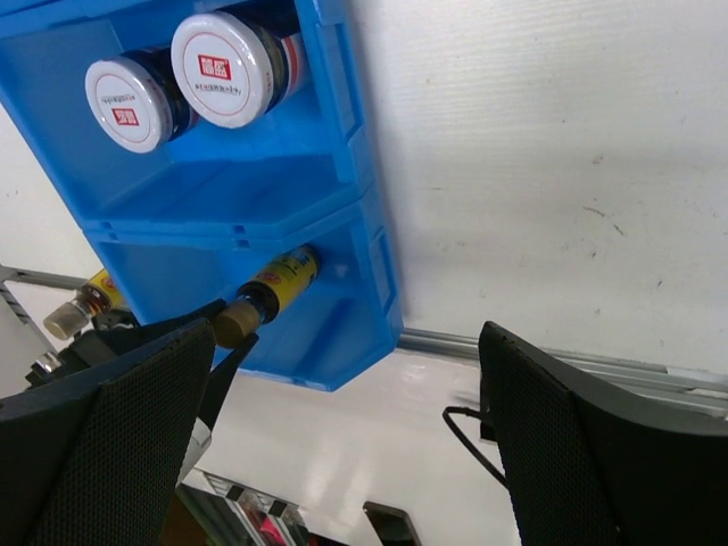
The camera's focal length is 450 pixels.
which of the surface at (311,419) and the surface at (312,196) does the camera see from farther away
the surface at (311,419)
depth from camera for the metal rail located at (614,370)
15.4 inches
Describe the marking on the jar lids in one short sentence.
Each lid has a red rectangle with white characters and a line of small dark text.
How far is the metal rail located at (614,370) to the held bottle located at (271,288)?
12.1 inches
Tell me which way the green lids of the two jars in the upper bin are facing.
The lids are white, not green; they face the camera.
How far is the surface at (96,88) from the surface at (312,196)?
6.2 inches
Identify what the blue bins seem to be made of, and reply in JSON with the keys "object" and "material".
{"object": "blue bins", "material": "plastic"}
